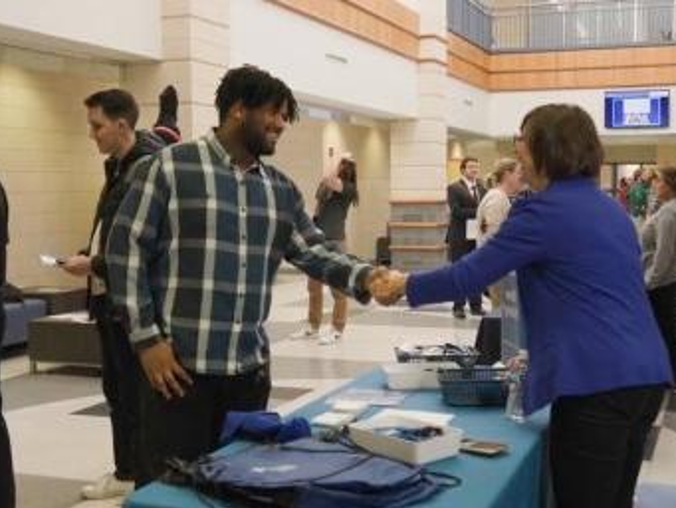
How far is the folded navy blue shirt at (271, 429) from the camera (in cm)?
241.0
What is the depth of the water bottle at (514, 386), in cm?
278.8
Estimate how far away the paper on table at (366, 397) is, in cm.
300.0
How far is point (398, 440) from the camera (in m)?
2.282
